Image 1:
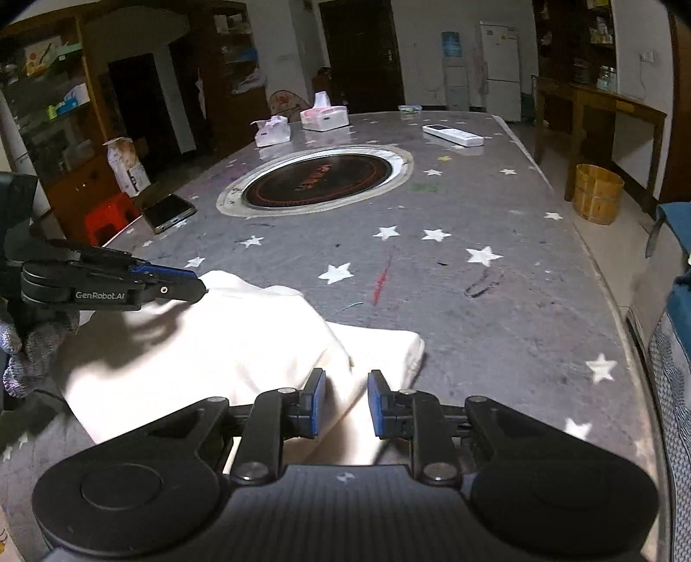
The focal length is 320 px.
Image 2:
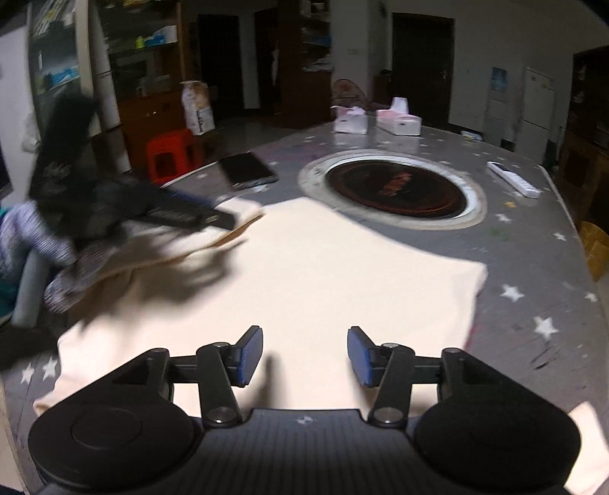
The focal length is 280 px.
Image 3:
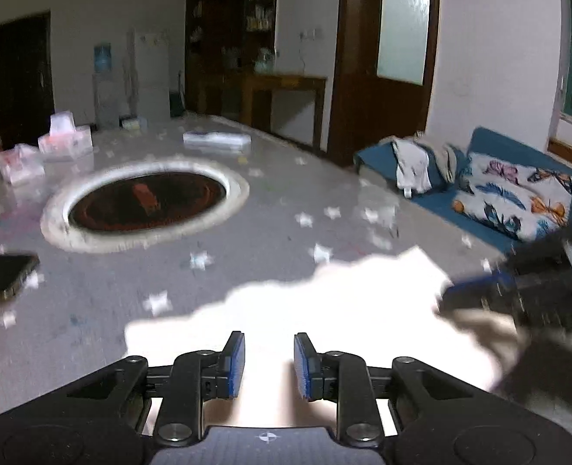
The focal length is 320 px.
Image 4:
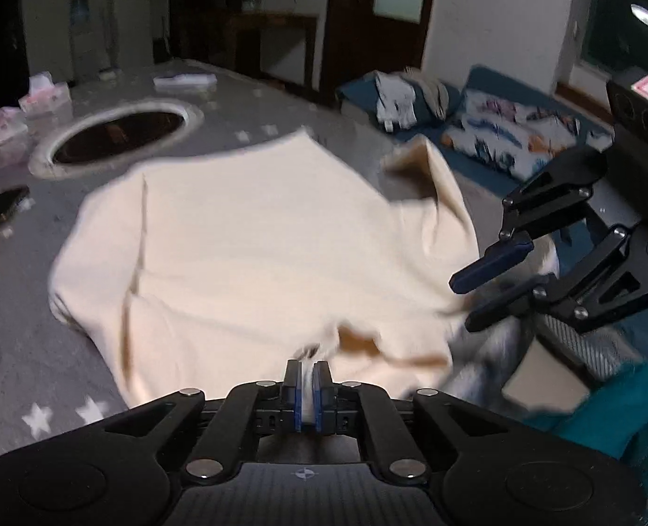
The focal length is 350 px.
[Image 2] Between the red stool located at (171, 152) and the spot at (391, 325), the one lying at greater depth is the red stool located at (171, 152).
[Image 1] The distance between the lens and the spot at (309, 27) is 3249mm.
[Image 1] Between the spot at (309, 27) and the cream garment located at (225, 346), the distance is 4907mm.
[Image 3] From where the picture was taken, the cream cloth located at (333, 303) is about 252mm away.
